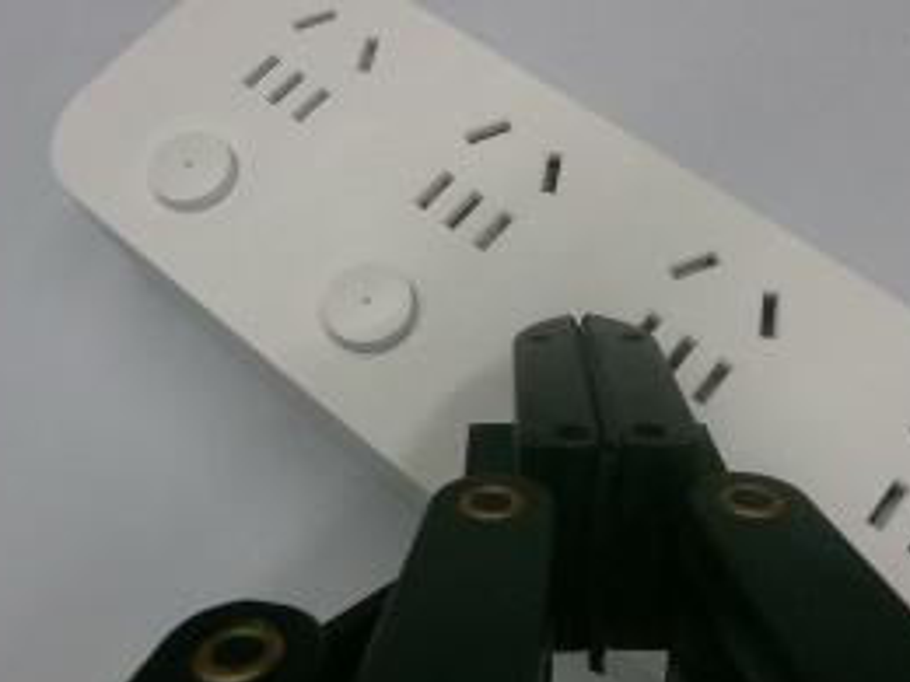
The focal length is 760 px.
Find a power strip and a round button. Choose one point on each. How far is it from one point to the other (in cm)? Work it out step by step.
Power strip: at (386, 204), depth ≈ 12.4 cm
Round button: at (194, 169), depth ≈ 12.7 cm
Difference in the image plane ≈ 3.4 cm
Depth difference = 12.7 - 12.4 = 0.3 cm
Distance = √(difference in the image plane² + depth difference²) = √(3.4² + 0.3²) = 3.4 cm
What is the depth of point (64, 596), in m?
0.138
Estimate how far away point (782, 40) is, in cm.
16.8
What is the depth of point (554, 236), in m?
0.120
